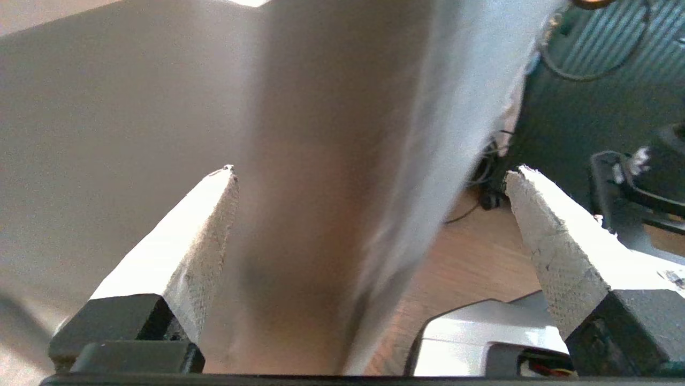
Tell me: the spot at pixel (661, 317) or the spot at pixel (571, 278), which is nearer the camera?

the spot at pixel (661, 317)

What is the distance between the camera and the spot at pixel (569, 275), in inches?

approximately 3.6 inches

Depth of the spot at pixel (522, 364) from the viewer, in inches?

approximately 19.4 inches

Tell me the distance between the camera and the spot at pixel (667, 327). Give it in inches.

approximately 2.8 inches

